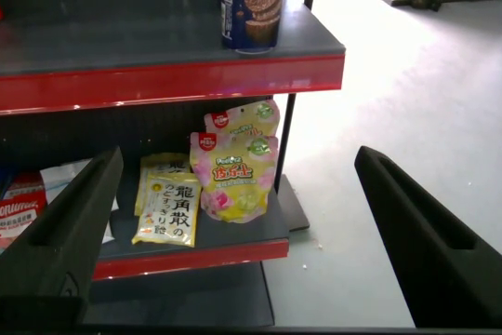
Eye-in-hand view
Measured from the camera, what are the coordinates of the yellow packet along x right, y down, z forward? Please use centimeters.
(-9.9, 11.1, 68.2)
